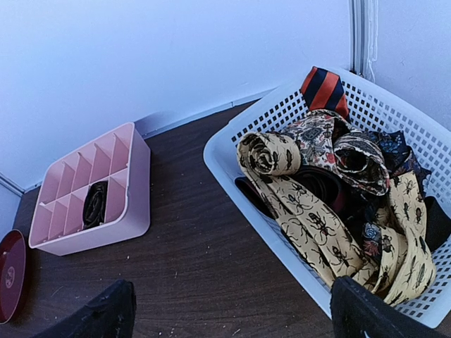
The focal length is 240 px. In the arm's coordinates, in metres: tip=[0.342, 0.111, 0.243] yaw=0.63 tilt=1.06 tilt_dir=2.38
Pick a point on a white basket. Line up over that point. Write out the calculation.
White basket: pixel (378, 110)
Where the gripper would land: (286, 308)
Error right in the picture ~ 0.184 m
Error up in the picture ~ 0.235 m
Picture right, in the arm's axes = (cos(yaw), sin(yaw)) = (cos(0.63), sin(0.63)) = (0.808, 0.589)
Picture up, in the arm's axes = (-sin(yaw), cos(yaw)) = (-0.589, 0.808)
Move = error right * picture right + error up * picture up = 0.184 * (0.808, 0.589) + 0.235 * (-0.589, 0.808) = (0.010, 0.298) m
Target = tip + move = (0.342, 0.111) + (0.010, 0.298) = (0.352, 0.409) m
Distance to move = sqrt(0.010**2 + 0.298**2) = 0.298 m
Lined up already (within 0.02 m)? 0.298 >= 0.02, so no
